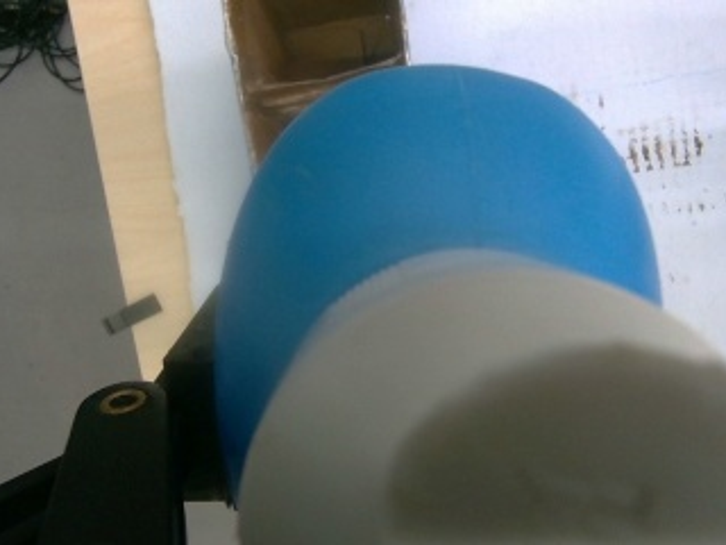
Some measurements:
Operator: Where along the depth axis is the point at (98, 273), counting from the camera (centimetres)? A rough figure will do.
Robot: I'd say 121 cm.
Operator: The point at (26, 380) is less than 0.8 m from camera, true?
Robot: No.
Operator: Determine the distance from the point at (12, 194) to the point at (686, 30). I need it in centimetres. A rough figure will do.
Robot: My estimate is 139 cm.
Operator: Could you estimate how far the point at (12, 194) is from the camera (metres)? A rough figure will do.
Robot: It's about 1.19 m away.
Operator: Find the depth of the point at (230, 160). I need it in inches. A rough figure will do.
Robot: Maybe 19 in.
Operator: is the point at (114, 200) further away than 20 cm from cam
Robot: Yes.
